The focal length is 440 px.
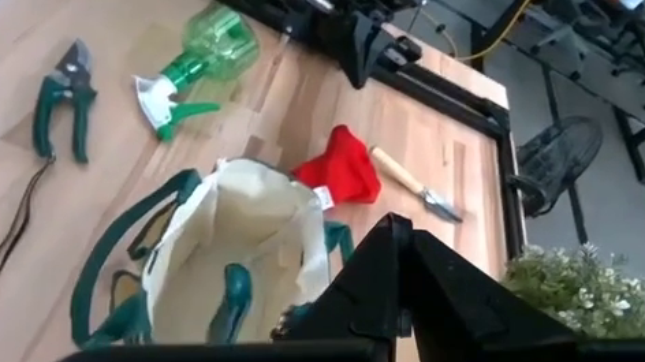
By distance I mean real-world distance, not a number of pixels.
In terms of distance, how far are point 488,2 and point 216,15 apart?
3435 mm

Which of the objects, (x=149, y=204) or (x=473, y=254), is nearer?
(x=149, y=204)

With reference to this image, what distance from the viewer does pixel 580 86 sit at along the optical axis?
3.29m

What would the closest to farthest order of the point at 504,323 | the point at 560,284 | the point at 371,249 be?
the point at 504,323
the point at 371,249
the point at 560,284

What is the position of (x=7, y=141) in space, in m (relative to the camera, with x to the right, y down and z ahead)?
(-0.304, -0.039, 0.455)

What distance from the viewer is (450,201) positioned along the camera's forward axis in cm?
66.7

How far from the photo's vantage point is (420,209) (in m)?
0.63

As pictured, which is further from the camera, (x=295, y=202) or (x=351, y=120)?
(x=351, y=120)

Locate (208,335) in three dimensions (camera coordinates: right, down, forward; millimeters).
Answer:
(-103, 141, 419)

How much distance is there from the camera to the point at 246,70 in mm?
642

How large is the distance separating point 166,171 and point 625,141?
3.60 m

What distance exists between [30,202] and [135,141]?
0.389ft

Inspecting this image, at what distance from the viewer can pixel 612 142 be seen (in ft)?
9.92

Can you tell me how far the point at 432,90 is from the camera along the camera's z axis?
78.8cm

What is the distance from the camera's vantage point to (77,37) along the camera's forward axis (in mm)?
556

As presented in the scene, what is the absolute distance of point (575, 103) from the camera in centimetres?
310.9

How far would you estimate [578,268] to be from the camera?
396 mm

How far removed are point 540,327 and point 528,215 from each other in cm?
75.6

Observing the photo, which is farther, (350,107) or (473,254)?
(350,107)

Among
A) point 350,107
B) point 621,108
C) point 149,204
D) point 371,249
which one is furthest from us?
point 621,108

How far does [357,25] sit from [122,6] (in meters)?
0.34

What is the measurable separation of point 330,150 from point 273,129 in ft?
0.34

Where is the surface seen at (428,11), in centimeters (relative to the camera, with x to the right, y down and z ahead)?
(72.3, -115.3, 292.1)
